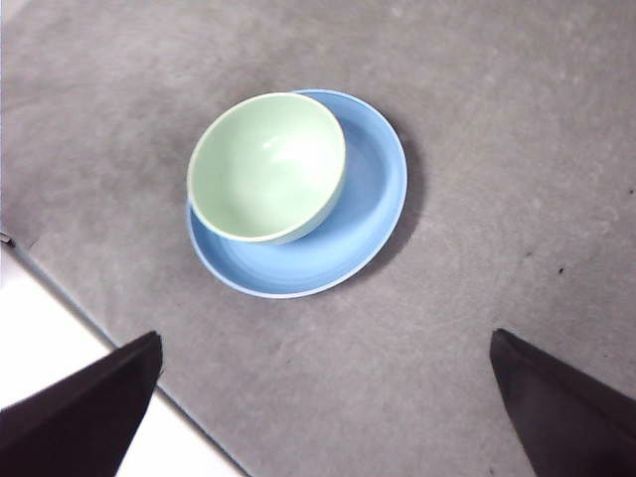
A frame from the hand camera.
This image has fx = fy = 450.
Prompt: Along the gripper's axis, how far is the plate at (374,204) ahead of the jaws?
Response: roughly 26.1 cm

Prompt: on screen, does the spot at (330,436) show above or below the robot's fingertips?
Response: below

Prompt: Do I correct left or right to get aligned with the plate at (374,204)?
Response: right

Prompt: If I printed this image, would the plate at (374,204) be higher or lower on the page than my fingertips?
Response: higher

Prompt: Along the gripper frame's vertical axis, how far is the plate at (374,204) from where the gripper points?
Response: down 4.0 cm

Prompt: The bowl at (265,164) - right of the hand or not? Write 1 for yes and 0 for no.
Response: 0

